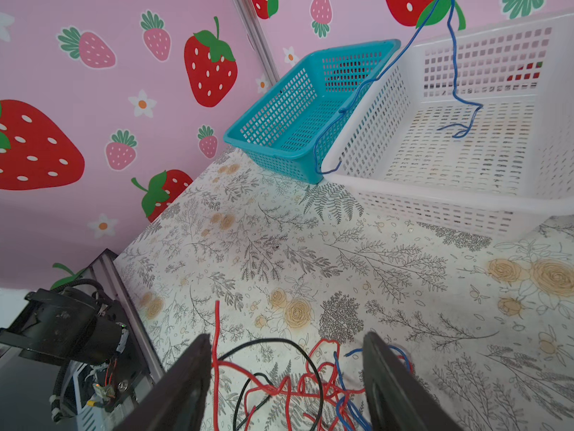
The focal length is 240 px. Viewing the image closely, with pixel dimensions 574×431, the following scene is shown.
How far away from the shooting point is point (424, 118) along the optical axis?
463 millimetres

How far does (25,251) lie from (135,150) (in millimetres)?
315

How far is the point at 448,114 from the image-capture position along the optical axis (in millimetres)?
441

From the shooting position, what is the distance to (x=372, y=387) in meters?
0.085

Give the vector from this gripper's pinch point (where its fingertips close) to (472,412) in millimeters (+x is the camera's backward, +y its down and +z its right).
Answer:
(-125, 117, 168)

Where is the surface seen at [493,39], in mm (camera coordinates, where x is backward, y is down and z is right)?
(-377, -263, 330)

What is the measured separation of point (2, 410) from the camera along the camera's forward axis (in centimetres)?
44.9

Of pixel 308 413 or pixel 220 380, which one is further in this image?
pixel 220 380

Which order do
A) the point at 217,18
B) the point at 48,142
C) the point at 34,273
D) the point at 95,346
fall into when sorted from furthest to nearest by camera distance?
the point at 217,18 > the point at 34,273 > the point at 48,142 > the point at 95,346

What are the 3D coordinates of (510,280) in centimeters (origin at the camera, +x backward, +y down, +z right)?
(-26.6, 6.7, 24.5)

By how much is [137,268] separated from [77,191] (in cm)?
23.3

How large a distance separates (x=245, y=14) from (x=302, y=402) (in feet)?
2.914

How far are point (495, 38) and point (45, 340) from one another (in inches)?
30.33

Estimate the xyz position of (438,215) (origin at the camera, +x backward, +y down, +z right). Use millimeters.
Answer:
(-292, -1, 184)

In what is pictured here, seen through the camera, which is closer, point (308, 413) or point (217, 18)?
point (308, 413)

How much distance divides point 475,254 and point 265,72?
802 millimetres

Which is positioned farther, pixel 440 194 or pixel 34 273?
pixel 34 273

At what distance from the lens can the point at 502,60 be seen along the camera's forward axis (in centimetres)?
38.4

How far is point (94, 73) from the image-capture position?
1.753ft

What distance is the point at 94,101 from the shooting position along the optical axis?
21.63 inches

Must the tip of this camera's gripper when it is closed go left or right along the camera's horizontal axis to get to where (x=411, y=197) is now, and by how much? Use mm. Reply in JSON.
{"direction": "right", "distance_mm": 132}

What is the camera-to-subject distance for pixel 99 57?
1.747 feet

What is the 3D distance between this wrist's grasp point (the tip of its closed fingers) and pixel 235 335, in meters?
0.297

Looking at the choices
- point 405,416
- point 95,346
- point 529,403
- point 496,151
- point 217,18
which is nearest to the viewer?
point 405,416

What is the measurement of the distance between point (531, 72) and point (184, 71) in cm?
74.2

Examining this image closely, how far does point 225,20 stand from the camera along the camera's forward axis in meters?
0.693

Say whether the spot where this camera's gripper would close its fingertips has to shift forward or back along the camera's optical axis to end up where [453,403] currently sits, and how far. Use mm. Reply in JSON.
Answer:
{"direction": "forward", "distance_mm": 133}
